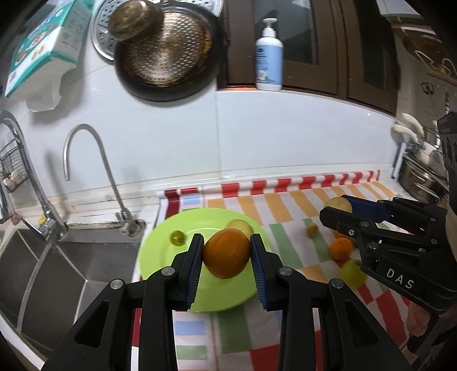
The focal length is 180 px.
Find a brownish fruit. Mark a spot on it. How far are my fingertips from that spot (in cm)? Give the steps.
Where the fingertips would meet: pixel (226, 239), depth ≈ 13.1 cm
Brownish fruit: pixel (227, 250), depth ≈ 10.3 cm
Forward = object depth − fingertip depth = 10.3 − 13.1 = -2.8 cm
Right of the fingertips ≈ 0.1 cm
Down from the fingertips ≈ 0.0 cm
Total distance = √(forward² + right² + down²) = √((-2.8)² + 0.1² + 0.0²) = 2.8 cm
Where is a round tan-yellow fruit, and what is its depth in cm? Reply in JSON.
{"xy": [235, 223], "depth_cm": 28.0}
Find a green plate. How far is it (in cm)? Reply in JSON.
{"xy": [216, 295], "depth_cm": 21.0}
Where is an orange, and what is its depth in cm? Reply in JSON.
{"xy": [342, 246], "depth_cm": 24.0}
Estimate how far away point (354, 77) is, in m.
0.35
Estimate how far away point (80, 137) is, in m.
0.30
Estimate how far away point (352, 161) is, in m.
0.45
